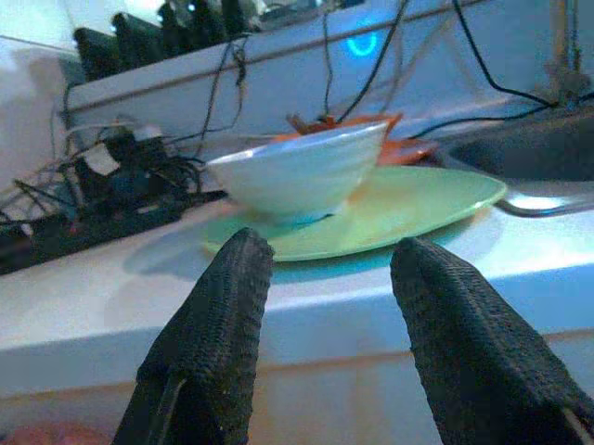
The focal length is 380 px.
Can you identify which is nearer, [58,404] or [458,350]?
[458,350]

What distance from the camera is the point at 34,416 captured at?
0.807 feet

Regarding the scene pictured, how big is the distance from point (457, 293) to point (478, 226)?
0.196 metres

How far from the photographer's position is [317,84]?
64.6 centimetres

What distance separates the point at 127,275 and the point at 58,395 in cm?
10.2

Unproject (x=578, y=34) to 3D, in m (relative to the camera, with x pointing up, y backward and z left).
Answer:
(0.303, -0.590, -0.453)

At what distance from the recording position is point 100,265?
1.214ft

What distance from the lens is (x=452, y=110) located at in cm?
64.6

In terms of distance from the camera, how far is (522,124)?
57.6 centimetres

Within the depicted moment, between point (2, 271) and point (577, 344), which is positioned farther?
point (2, 271)

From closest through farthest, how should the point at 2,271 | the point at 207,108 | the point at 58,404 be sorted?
the point at 58,404
the point at 2,271
the point at 207,108

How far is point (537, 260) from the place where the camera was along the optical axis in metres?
0.193

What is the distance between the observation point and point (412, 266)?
3.42 inches

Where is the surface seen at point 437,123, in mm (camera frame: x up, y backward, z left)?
(175, -651, -247)

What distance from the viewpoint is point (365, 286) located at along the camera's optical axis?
205 mm

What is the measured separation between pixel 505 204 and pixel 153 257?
29.8 centimetres

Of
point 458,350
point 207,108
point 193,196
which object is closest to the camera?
point 458,350

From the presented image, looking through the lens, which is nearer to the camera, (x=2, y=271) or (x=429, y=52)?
(x=2, y=271)

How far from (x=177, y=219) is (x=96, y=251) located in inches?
3.98

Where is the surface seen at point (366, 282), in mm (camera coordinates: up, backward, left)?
(-33, -208, -39)

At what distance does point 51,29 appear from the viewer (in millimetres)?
750

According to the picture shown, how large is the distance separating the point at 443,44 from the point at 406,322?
0.647m

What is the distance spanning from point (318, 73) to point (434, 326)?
2.072 ft
